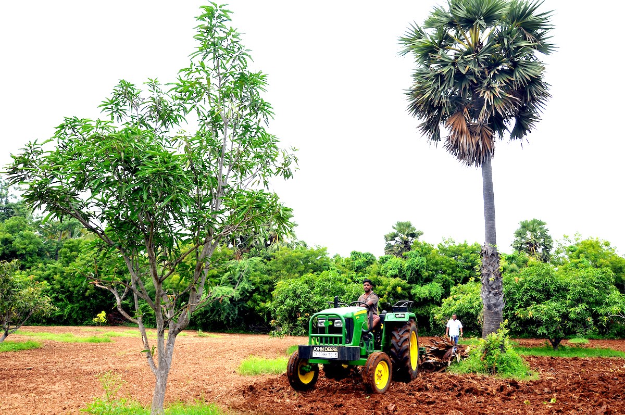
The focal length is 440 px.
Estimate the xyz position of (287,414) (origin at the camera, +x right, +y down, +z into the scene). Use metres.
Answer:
(-0.38, 3.16, 6.73)

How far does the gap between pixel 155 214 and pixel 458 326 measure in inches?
440

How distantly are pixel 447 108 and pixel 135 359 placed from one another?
13.3 meters

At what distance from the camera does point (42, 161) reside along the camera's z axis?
4.89 meters

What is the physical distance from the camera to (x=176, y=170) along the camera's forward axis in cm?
464

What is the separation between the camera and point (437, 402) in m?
7.18

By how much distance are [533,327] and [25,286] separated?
20.2 m

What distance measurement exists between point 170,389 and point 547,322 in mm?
13310

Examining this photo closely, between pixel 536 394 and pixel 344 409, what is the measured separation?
3.74 meters

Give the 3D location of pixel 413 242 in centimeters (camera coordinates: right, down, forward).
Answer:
(634, 222, 2756)

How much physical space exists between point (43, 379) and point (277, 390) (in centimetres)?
610

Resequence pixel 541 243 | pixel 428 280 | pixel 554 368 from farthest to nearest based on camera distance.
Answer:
pixel 541 243 > pixel 428 280 > pixel 554 368

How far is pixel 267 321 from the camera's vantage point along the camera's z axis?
99.4ft

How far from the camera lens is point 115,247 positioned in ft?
17.8

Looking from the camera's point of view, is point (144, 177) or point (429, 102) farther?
point (429, 102)

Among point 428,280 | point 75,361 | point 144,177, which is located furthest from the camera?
point 428,280

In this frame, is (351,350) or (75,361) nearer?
(351,350)

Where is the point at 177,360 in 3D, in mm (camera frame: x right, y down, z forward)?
(-4322, 4899, 14133)

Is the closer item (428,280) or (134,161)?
(134,161)

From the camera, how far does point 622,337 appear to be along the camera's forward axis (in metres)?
23.3

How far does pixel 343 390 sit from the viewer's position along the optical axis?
26.7 feet

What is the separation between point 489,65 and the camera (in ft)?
48.3

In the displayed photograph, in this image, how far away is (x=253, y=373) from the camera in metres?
10.9
